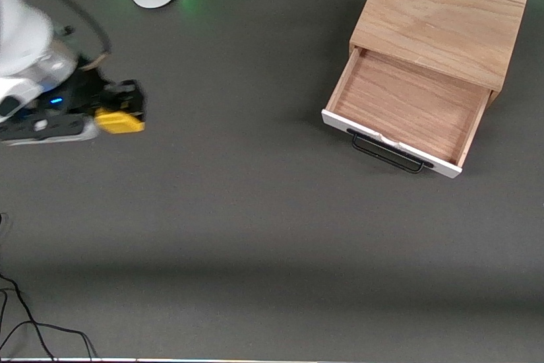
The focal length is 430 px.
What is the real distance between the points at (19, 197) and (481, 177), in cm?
115.1
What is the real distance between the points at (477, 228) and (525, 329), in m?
0.228
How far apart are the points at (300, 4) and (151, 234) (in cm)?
73.5
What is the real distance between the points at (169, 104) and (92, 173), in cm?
25.7
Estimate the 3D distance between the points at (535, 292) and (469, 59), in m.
0.536
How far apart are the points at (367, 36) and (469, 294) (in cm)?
61.9
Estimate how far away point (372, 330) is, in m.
0.945
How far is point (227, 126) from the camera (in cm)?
113.0
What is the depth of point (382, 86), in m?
1.015
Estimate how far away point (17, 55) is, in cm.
44.4
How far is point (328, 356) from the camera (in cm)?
93.0
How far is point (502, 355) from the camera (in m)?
0.918
